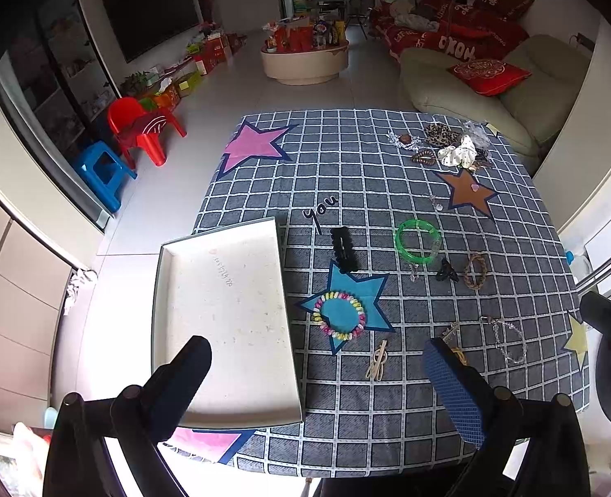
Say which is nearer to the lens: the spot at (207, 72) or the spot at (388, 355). Looks like the spot at (388, 355).
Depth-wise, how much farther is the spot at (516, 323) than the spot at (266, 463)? Close to 5.0 centimetres.
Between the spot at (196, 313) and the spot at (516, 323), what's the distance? Somewhere around 50.6 centimetres.
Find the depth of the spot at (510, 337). Approximately 27.5 centimetres.
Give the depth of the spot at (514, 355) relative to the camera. Roughly 26.0 centimetres from the viewpoint.
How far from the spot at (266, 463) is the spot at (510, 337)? My estimate is 39.7 centimetres.
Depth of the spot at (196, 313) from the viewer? It's roughly 35.1 centimetres from the lens.
